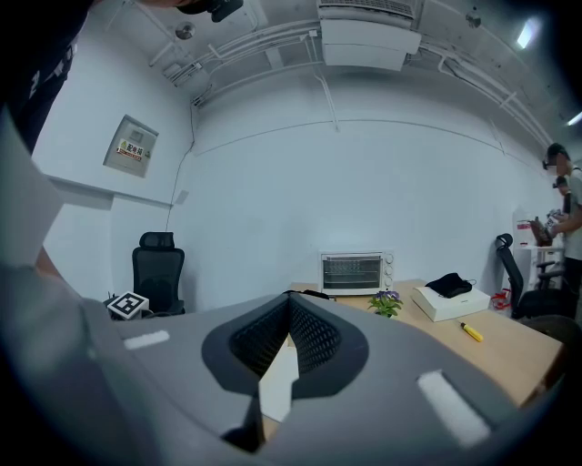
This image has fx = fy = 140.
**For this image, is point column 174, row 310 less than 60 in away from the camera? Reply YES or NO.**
YES.

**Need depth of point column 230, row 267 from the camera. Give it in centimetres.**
113.2 cm.

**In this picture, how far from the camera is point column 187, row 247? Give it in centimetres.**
127.7 cm.

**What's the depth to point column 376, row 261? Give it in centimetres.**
63.9 cm.

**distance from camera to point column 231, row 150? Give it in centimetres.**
122.3 cm.

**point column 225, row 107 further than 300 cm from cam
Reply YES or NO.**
NO.

